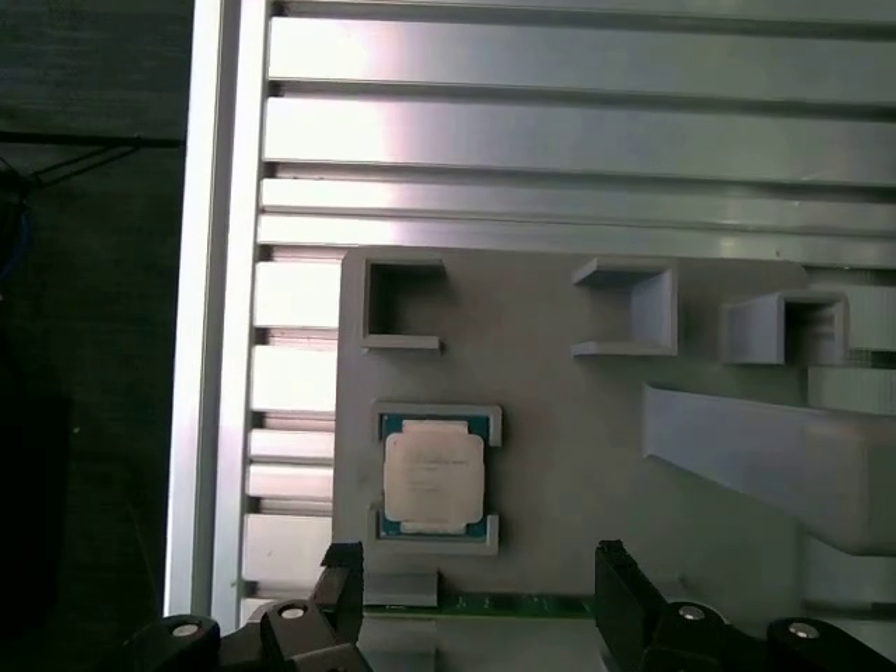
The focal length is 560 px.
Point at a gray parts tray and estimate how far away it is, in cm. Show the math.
Location: (570, 482)
Edge pixels: (563, 593), (577, 254)
Span in pixels = √((577 - 563)² + (593 - 254)²) = 339 px
Real span ≈ 15.6 cm
Depth = focal length × real span / span in pixels = 560 × 15.6 / 339 = 25.8 cm
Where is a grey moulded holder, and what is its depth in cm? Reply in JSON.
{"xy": [798, 328], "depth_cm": 23.8}
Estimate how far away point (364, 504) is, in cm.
25.4
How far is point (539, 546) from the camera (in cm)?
25.4
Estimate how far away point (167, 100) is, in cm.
113.3
